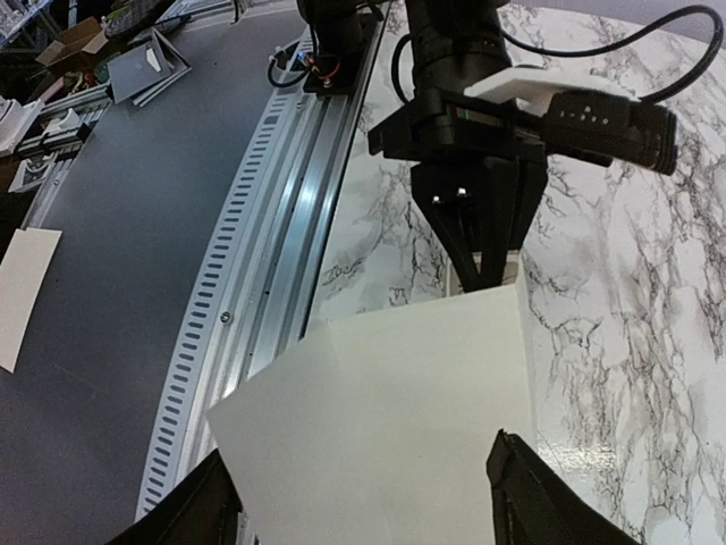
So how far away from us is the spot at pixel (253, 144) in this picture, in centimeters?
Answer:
That's 45cm.
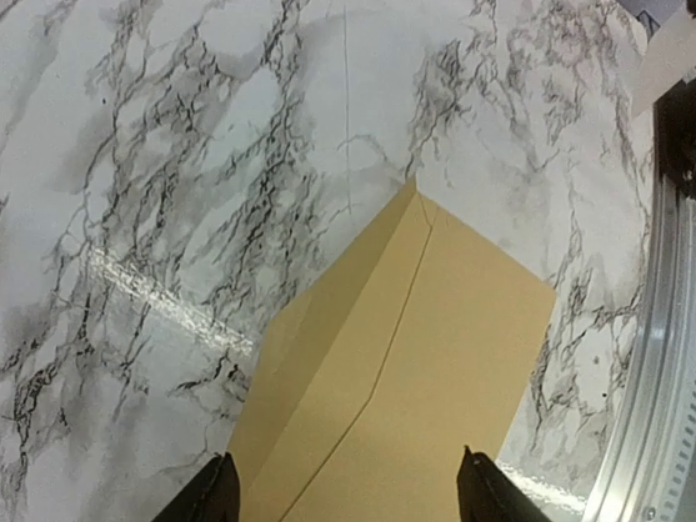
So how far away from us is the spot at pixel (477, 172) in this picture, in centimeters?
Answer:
That's 25cm.
